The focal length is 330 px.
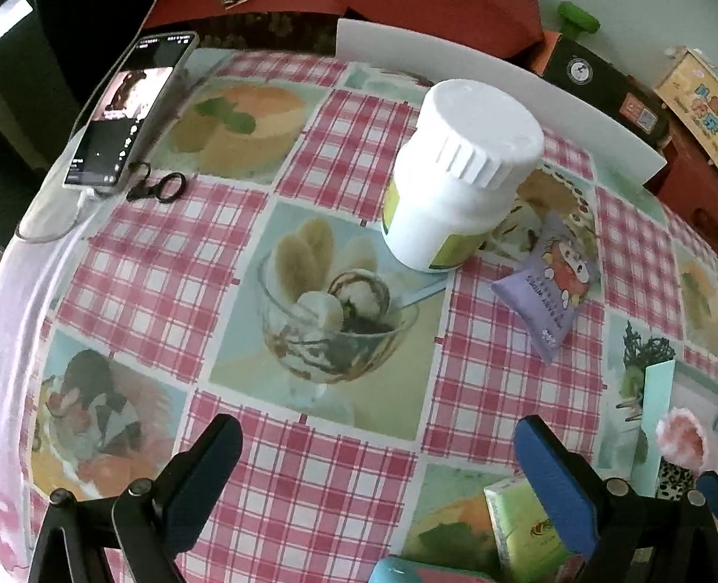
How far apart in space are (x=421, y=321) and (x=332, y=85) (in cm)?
21.2

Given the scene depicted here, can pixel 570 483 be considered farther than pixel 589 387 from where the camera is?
No

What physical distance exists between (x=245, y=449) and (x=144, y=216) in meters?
0.164

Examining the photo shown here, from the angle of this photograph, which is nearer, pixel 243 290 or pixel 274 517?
pixel 274 517

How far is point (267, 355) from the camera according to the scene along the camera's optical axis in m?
0.164

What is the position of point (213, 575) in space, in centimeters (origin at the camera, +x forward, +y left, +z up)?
(11.5, 8.3, -14.9)

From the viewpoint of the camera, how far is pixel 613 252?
0.698 feet

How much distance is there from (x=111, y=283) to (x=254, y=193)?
110mm

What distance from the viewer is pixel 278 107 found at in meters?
0.228

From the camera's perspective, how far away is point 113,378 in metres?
0.147

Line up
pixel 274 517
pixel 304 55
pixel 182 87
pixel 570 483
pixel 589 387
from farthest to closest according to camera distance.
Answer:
pixel 304 55 → pixel 182 87 → pixel 589 387 → pixel 274 517 → pixel 570 483

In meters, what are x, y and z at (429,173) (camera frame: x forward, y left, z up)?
(0.121, -0.027, 0.046)

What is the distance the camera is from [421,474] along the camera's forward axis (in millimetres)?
146

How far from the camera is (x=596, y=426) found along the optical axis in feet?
0.524

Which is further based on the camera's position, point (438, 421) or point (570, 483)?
point (438, 421)

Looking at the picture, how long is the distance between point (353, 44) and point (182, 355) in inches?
13.01

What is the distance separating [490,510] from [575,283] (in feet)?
0.481

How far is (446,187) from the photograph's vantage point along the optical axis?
12.0 cm

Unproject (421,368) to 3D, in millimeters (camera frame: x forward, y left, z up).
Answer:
(168, -33, -40)

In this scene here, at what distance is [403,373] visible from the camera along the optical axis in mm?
166

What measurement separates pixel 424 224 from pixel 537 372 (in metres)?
0.113

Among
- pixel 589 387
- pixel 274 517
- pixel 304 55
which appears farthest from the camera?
pixel 304 55

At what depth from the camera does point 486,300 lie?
0.188 meters
